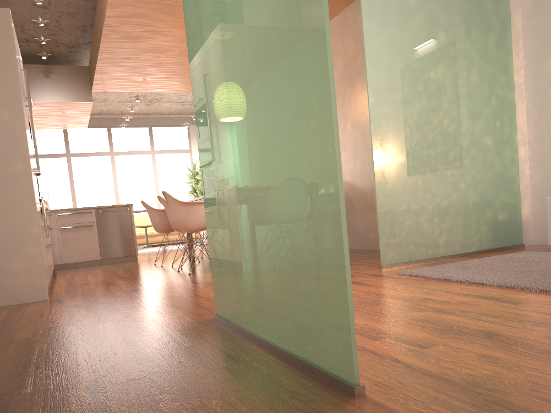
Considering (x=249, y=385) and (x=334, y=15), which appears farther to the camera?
(x=334, y=15)

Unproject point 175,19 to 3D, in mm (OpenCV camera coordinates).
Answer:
(-1122, -2085, 5678)

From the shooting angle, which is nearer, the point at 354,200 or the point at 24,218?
the point at 24,218

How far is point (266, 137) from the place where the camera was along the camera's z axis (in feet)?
5.48

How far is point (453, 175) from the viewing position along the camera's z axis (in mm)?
4156

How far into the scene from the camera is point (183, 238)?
11.1 m

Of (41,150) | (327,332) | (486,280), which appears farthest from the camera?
(41,150)

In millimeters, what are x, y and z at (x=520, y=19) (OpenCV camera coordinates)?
(2221, -1685, 4605)

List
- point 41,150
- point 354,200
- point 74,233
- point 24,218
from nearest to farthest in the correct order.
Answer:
point 24,218 → point 354,200 → point 74,233 → point 41,150

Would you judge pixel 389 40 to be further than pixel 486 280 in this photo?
Yes

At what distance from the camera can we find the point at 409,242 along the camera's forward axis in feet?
12.9

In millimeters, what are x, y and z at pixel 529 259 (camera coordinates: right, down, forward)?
(1810, 376, 3446)

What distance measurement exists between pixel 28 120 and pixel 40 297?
1813 millimetres

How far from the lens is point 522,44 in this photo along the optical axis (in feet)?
15.1

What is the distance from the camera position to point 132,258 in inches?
296

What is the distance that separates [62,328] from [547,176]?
4.14 metres

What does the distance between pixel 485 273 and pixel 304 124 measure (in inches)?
83.3

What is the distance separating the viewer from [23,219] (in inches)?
151

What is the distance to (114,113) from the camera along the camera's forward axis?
1231cm

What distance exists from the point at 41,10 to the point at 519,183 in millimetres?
6056

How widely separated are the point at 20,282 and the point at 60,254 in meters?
3.51

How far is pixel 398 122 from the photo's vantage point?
3.96 m

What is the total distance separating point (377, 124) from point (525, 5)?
1970 mm
